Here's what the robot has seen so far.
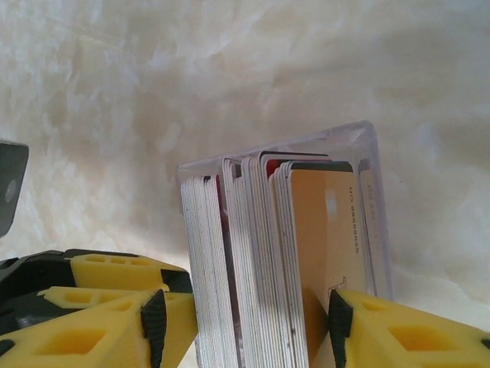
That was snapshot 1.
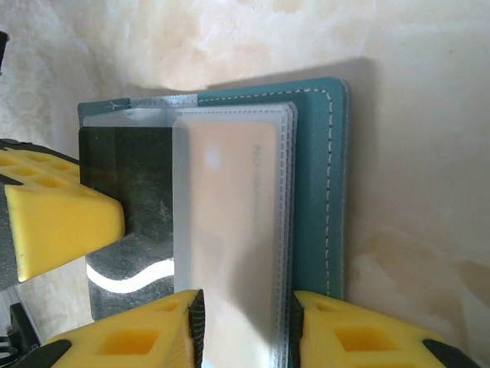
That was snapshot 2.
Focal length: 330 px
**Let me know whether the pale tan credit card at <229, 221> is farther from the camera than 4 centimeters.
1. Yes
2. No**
1

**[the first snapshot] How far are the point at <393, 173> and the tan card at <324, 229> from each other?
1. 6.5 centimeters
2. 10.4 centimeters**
1

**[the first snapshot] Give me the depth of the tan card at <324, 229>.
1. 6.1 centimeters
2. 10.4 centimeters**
2

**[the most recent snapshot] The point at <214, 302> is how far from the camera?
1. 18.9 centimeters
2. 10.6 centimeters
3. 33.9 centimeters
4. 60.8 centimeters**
2

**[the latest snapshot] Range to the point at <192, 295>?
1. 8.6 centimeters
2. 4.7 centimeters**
1

